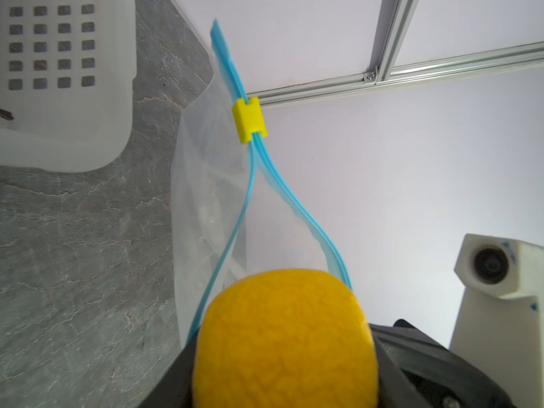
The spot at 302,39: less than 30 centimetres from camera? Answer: No.
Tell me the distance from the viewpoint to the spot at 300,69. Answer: Roughly 59.6 centimetres.
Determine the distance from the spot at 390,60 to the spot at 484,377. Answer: Roughly 59.3 centimetres.
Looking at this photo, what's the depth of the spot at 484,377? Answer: Roughly 10.7 centimetres.
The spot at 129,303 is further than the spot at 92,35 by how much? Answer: Roughly 12.4 centimetres.
